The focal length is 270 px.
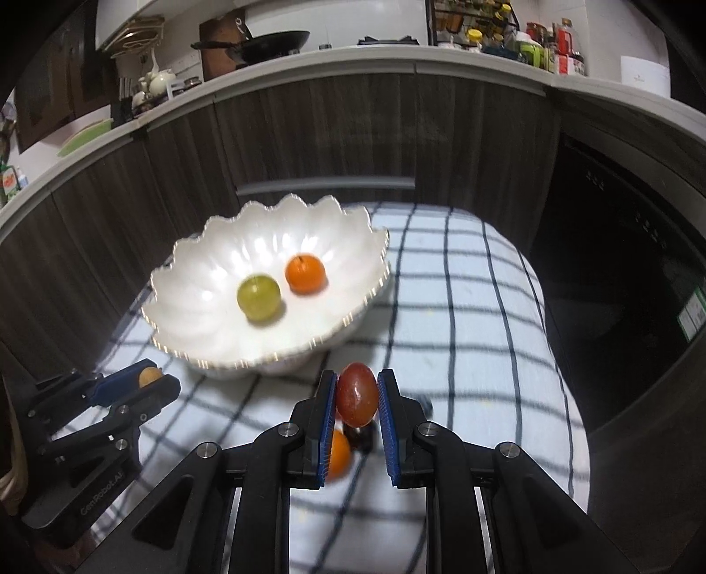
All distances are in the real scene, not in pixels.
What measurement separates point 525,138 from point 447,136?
8.79 inches

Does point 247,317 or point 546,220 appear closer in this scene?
point 247,317

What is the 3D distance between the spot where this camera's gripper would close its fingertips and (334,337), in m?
0.09

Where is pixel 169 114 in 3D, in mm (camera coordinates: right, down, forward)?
(-628, -636, 572)

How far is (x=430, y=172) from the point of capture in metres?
0.67

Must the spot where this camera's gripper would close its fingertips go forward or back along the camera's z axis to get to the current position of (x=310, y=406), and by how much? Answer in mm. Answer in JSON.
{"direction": "back", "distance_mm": 35}

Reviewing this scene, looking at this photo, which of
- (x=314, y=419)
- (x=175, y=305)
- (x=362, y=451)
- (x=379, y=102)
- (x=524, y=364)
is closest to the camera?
(x=314, y=419)

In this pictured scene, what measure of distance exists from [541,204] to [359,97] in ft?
1.94

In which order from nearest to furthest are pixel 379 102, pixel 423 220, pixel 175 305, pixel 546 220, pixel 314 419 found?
pixel 314 419, pixel 175 305, pixel 423 220, pixel 379 102, pixel 546 220

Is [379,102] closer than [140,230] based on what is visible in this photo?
Yes

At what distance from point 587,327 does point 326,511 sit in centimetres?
93.8

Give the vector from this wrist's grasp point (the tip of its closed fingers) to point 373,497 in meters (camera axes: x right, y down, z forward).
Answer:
(0.011, 0.102, 0.030)

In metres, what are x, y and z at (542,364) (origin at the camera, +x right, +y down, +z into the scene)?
(0.179, 0.057, 0.213)

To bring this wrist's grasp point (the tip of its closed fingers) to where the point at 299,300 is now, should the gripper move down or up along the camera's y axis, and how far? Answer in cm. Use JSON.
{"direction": "up", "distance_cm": 4.1}

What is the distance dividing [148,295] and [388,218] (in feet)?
1.33

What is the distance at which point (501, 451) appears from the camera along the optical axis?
2.47 inches

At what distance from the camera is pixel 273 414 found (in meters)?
0.21

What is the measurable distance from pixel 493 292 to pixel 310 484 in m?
0.29

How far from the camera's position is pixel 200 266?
324 millimetres

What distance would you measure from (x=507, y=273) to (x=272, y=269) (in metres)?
0.31

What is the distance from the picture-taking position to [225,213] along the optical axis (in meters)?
0.86

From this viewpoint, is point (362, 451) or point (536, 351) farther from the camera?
point (536, 351)

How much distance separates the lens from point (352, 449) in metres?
0.19

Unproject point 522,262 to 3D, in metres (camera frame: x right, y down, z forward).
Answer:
(0.236, -0.059, 0.333)

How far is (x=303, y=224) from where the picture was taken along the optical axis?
370mm

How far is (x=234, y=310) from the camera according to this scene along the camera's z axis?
0.30 meters

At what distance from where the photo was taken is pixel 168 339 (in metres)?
0.21
